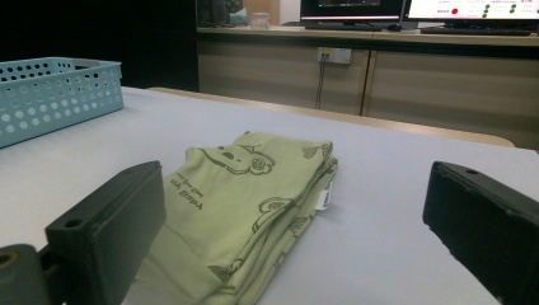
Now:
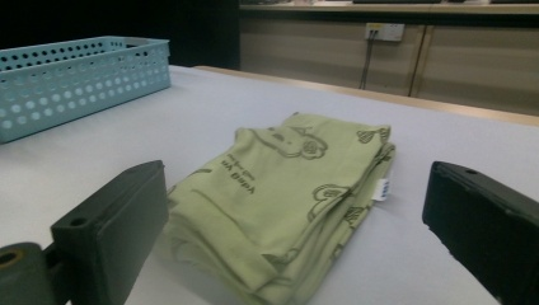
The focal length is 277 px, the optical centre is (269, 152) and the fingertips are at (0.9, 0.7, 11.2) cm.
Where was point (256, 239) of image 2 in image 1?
[202, 252]
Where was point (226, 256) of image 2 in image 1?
[172, 270]
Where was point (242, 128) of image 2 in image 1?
[191, 148]
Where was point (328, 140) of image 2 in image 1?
[275, 156]
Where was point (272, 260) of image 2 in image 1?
[217, 271]
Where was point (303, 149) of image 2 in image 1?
[251, 166]
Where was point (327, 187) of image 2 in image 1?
[272, 200]
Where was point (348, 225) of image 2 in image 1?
[292, 234]
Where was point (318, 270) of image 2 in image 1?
[262, 277]
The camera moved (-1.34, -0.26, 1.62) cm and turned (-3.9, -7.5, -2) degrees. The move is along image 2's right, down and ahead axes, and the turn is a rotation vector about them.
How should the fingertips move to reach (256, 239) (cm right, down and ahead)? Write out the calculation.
Same point in image 1: (202, 252)
Lens distortion: small
With the camera's turn undone = (202, 252) rotated by (3.9, 7.5, 2) degrees = (237, 227)
Disparity in x = 237 - 256 = -19 px
Pixels from centre = 237 - 269 = -32 px
Depth = (focal length * move right - pixels from centre * move ahead) / disparity = (277 * (-1.34) - (-32) * 1.62) / (-19) = (-371.18 - (-51.84)) / (-19) = -319.34 / (-19) = 16.8 cm
Right of the camera = (x - centre x) * depth / focal length = (256 - 269) * 16.8 / 277 = -0.8 cm
Down from the camera = (y - centre y) * depth / focal length = (239 - 152) * 16.8 / 277 = 5.3 cm
Offset = (right, down, depth) - fingertips = (-0.8, 5.3, 16.8) - (0.9, 0.7, 11.2) = (-1.7, 4.6, 5.6) cm
Would the fingertips close on that exact spot? no
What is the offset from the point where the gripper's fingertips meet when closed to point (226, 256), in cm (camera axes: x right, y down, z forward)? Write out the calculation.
Same point in image 1: (172, 270)
Lens distortion: small, but the point shifts too little to triangulate reliably
Depth ~ 15.4 cm
Right of the camera = (x - centre x) * depth / focal length = (226 - 269) * 15.4 / 277 = -2.4 cm
Down from the camera = (y - centre y) * depth / focal length = (256 - 152) * 15.4 / 277 = 5.8 cm
Offset = (right, down, depth) - fingertips = (-2.4, 5.8, 15.4) - (0.9, 0.7, 11.2) = (-3.3, 5.1, 4.2) cm
Would the fingertips close on that exact spot? no
